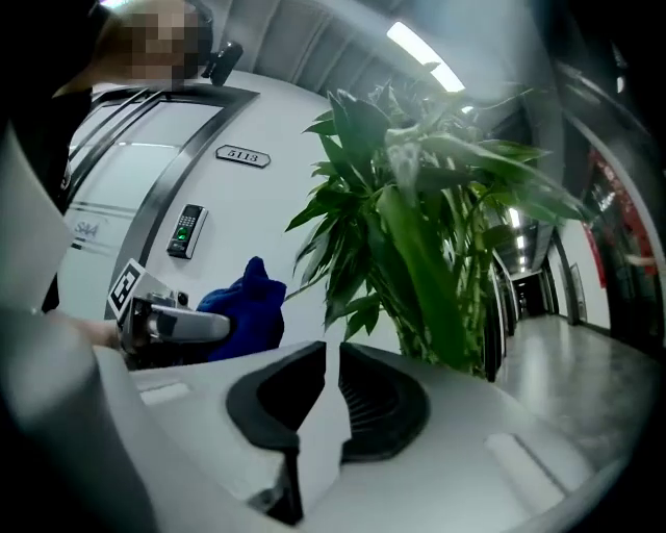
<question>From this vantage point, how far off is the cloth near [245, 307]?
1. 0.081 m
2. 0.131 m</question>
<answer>2</answer>
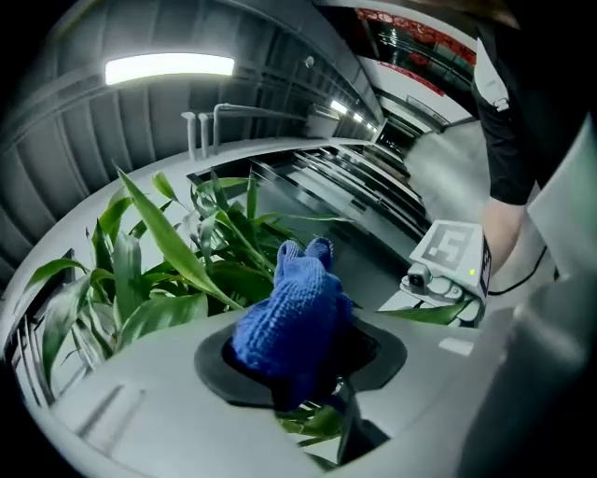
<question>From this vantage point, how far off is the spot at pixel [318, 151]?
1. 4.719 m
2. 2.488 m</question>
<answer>2</answer>
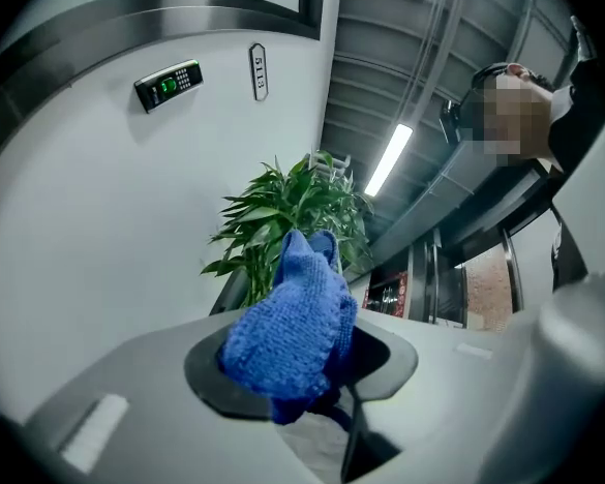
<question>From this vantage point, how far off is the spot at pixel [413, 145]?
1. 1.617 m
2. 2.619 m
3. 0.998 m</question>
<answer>1</answer>
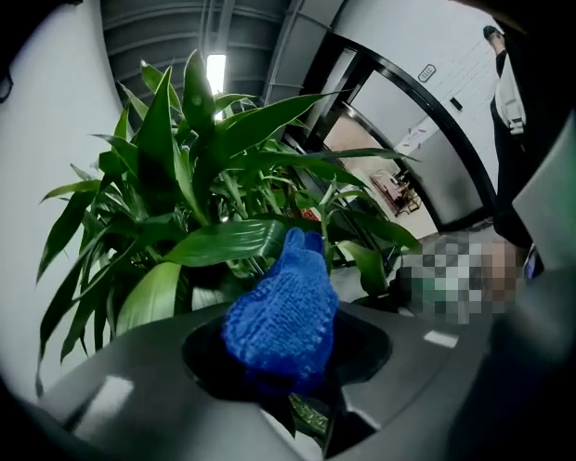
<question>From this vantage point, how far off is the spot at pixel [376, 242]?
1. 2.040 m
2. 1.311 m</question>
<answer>1</answer>
